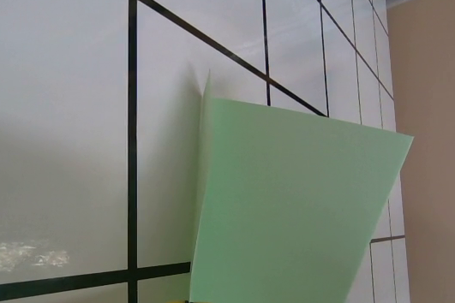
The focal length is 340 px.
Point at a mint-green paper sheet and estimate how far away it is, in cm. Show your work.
Location: (293, 193)
Opposite edges: (202, 181), (366, 245)
Size in pixels = √((366 - 202)² + (245 - 181)²) = 176 px
Physical size ≈ 6.0 cm
Distance = focal length × physical size / size in pixels = 340 × 6.0 / 176 = 11.6 cm
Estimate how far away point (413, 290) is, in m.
0.523
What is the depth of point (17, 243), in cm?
8.5
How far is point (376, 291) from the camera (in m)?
0.338
